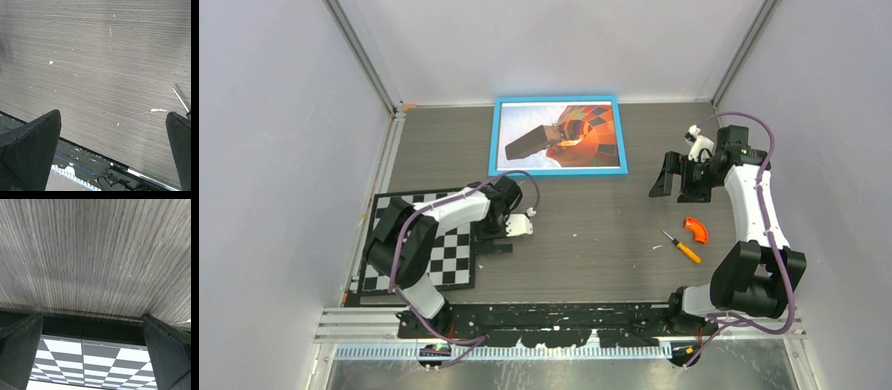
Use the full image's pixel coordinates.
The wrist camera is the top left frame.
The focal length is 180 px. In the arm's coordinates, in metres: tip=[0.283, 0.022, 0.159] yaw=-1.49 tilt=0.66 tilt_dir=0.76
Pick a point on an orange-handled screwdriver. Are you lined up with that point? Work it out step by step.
Orange-handled screwdriver: pixel (188, 112)
Going straight down, the gripper lands at: (157, 72)
Offset right in the picture ≈ 0.054 m
Offset up in the picture ≈ -0.054 m
Picture right, in the arm's axes = (cos(yaw), sin(yaw)) = (cos(-1.49), sin(-1.49)) = (0.081, -0.997)
Picture up, in the arm's axes = (-sin(yaw), cos(yaw)) = (0.997, 0.081)
Move = offset right × picture right + offset up × picture up = 0.054 × (0.081, -0.997) + (-0.054) × (0.997, 0.081) = (-0.049, -0.058) m
Goal = tip + move = (0.283, 0.022) + (-0.049, -0.058) = (0.234, -0.036) m
Length of the move = √((-0.049)² + (-0.058)²) = 0.076 m
Lined up (within 0.02 m)? 0.076 ≥ 0.02, so no
